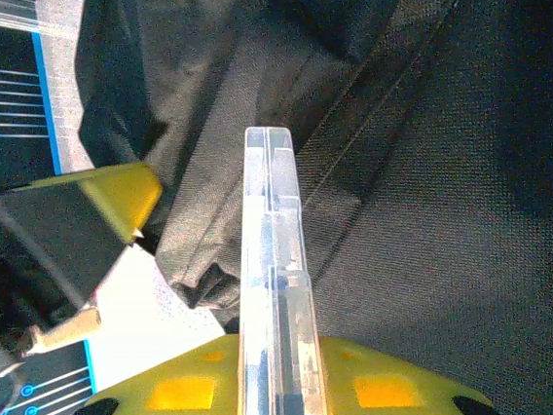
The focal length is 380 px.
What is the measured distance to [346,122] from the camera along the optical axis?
15.6cm

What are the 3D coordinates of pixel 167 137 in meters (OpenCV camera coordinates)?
(-0.062, -0.040, 0.218)

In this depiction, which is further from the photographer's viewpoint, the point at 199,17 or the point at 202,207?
the point at 202,207

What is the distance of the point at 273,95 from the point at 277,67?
12 mm

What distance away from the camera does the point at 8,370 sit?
157 mm

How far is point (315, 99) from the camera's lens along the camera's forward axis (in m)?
0.148

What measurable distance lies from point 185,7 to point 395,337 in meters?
0.177

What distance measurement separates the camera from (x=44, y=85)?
0.681m

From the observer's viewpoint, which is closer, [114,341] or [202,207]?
[202,207]

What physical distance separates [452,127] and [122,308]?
0.498 m

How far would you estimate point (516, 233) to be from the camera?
0.419 ft

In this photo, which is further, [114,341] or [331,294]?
[114,341]

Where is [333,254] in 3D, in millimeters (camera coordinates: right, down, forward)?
(26, 22, 177)

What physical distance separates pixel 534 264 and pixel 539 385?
4.2 centimetres

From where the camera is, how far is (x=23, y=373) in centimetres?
63.0

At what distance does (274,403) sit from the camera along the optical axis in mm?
62

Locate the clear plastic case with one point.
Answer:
[274, 270]

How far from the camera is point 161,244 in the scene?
9.33 inches
